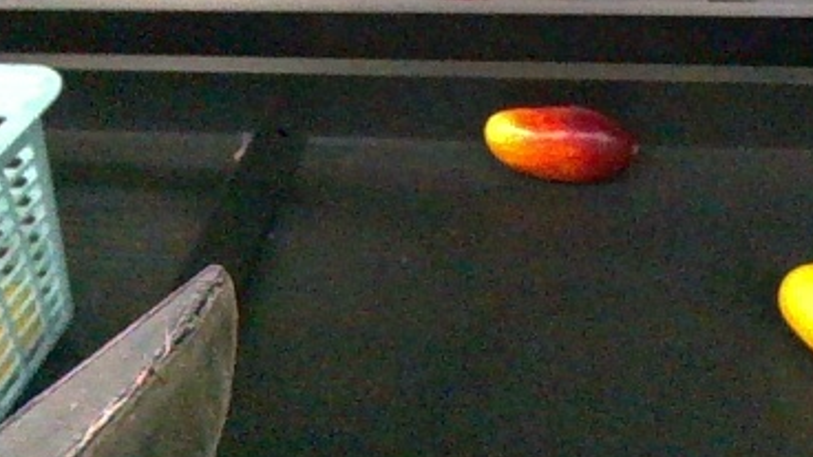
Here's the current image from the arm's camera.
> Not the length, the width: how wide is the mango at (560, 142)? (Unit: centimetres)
6.4 centimetres, roughly.
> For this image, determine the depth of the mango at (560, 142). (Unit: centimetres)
That's 75.4 centimetres.
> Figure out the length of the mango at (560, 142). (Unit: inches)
About 5.2 inches.
